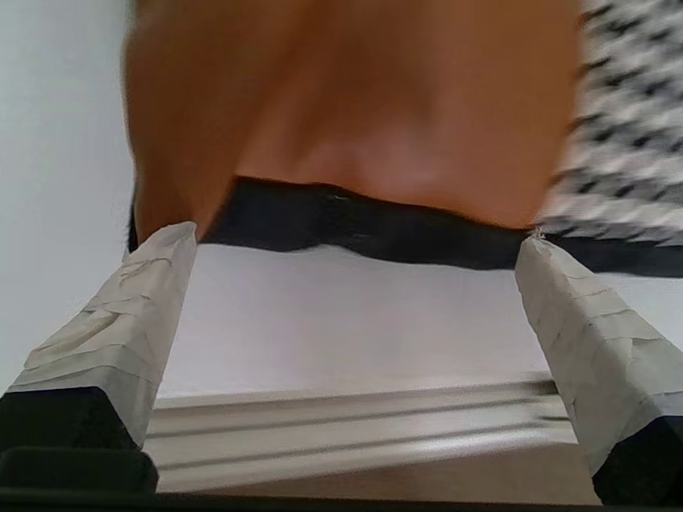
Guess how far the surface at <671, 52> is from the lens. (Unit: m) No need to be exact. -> about 0.23 m
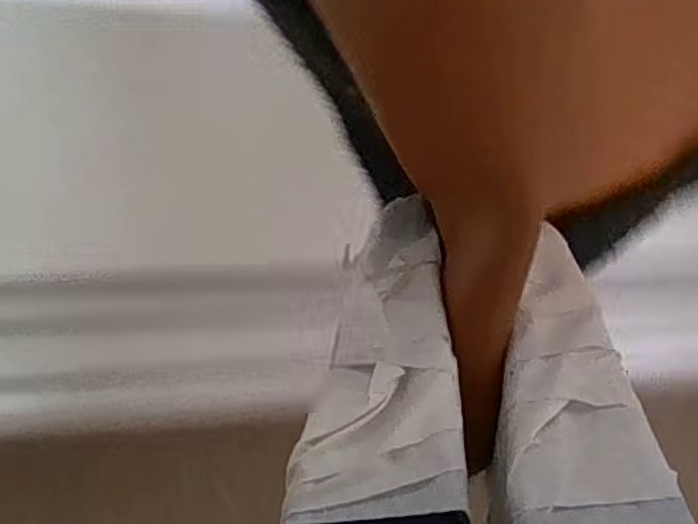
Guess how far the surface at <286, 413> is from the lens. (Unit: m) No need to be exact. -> about 0.67 m
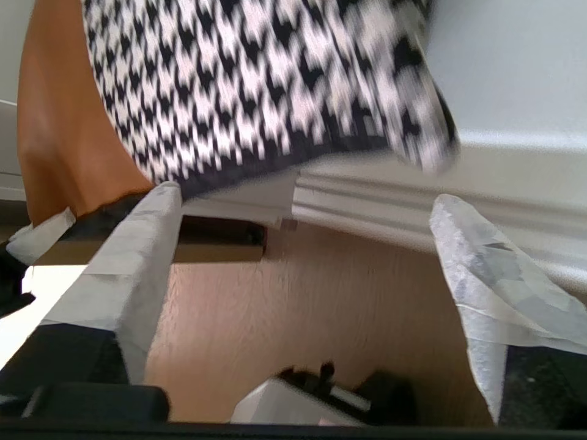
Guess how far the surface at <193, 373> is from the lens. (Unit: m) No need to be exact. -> about 1.27 m
